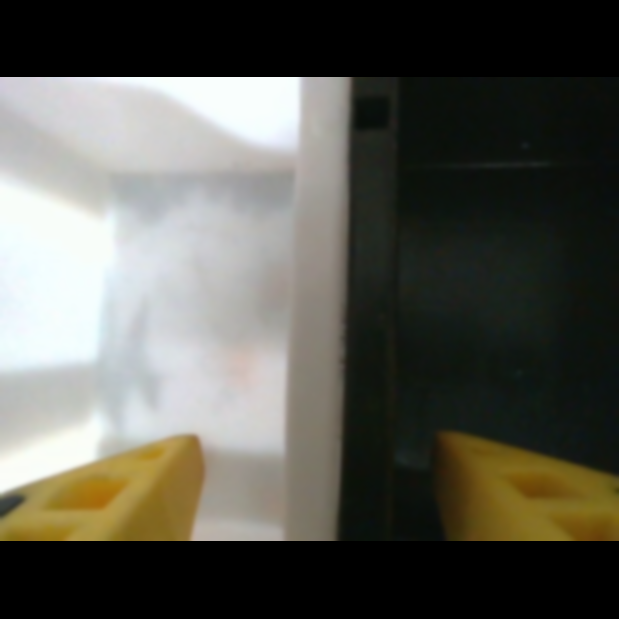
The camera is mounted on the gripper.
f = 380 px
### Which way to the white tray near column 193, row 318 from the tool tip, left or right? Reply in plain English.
Should be left.

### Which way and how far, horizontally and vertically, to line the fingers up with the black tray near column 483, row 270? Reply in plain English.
0.064 m right and 0.025 m up should do it.

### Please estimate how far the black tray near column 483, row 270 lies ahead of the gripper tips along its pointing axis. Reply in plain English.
The black tray near column 483, row 270 is 0.065 m ahead.

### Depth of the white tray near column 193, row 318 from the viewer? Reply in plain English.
0.158 m or so.

